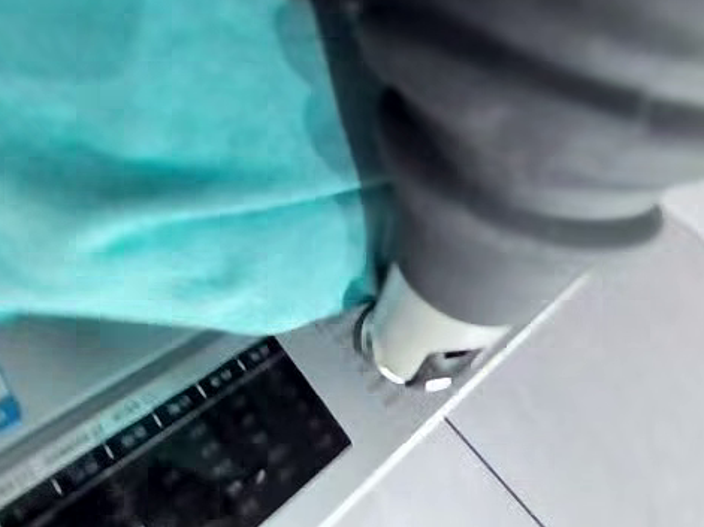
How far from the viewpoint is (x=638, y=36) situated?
76mm

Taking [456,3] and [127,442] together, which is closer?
[456,3]

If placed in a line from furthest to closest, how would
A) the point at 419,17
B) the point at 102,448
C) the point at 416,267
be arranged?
1. the point at 102,448
2. the point at 416,267
3. the point at 419,17

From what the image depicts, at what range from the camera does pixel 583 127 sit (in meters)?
0.08

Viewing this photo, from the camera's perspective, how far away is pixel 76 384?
231 millimetres

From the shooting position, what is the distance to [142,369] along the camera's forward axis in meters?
0.24

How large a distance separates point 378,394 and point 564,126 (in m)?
0.20

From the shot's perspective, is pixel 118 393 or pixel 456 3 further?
pixel 118 393

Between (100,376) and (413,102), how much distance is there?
0.22 m

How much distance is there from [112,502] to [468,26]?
0.753 feet

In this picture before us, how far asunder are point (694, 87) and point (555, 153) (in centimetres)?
3.7

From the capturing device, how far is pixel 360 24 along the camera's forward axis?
69 millimetres

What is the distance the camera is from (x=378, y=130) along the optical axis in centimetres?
8.6

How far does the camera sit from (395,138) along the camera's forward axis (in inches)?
3.54

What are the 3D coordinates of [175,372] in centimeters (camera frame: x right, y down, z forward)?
(-9.1, 5.6, 24.2)

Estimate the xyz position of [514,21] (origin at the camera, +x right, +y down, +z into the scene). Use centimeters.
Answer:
(2.8, -4.2, 7.5)

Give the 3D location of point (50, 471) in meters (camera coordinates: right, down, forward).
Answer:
(-0.131, 0.090, 0.208)

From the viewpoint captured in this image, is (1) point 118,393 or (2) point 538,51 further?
(1) point 118,393

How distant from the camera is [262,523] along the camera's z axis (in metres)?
0.21

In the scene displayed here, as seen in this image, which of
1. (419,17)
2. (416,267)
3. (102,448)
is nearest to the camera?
(419,17)

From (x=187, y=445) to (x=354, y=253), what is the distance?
17.0 cm

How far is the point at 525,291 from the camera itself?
10.5 cm

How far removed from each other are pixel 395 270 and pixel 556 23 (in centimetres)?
5.5
